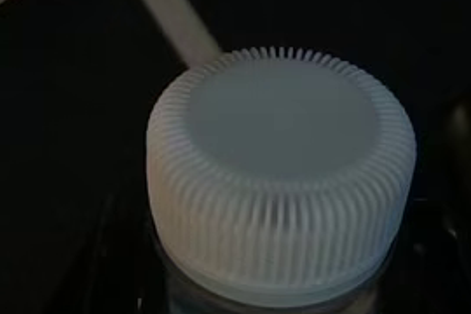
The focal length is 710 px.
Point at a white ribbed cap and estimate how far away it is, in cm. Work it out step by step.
Position in the image: (281, 150)
Opposite edges: (147, 177), (410, 177)
Apparent span = 410 - 147 = 263 px
Real span ≈ 2.8 cm
Depth = focal length * real span / apparent span = 710 * 2.8 / 263 = 7.6 cm
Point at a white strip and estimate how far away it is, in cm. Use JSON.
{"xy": [166, 2], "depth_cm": 59.1}
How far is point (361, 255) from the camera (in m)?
0.07
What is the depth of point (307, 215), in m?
0.07
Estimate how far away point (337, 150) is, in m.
0.07
